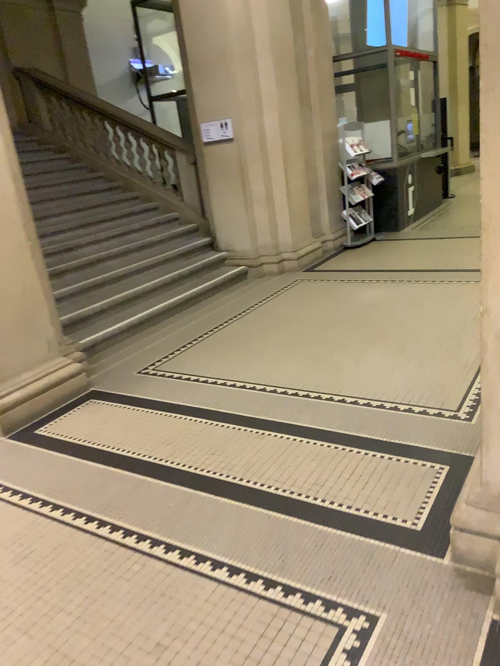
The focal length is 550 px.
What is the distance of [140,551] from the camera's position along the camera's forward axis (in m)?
2.29

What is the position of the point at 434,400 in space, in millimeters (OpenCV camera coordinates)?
(1067, 430, 3166)

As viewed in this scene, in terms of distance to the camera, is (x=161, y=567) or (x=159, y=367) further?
(x=159, y=367)

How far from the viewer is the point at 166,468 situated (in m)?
2.89

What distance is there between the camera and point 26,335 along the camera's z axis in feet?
12.1

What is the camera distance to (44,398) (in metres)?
3.76

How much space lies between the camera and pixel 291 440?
3002 millimetres

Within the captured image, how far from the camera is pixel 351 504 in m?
2.39

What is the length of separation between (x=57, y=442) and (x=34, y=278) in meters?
1.14

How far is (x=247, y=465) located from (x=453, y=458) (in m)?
1.00

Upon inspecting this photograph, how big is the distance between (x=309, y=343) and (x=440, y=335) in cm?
96

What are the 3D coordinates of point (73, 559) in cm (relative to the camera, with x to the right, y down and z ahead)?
(-74, 98, 231)

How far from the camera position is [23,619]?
2.03 metres

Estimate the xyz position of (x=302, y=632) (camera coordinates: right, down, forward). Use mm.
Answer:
(175, 1009, 1815)

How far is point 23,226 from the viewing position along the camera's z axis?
11.9 feet

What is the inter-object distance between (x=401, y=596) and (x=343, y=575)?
8.4 inches

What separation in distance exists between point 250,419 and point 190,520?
0.95 metres

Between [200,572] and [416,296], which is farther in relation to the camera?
[416,296]

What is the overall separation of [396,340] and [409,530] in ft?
6.78

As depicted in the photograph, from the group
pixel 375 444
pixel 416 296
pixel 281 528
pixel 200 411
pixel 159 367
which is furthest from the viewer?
pixel 416 296

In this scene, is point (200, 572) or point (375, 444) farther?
point (375, 444)

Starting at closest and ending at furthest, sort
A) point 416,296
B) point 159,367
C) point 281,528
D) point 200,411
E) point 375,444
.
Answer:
1. point 281,528
2. point 375,444
3. point 200,411
4. point 159,367
5. point 416,296

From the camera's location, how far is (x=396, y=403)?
3203 mm
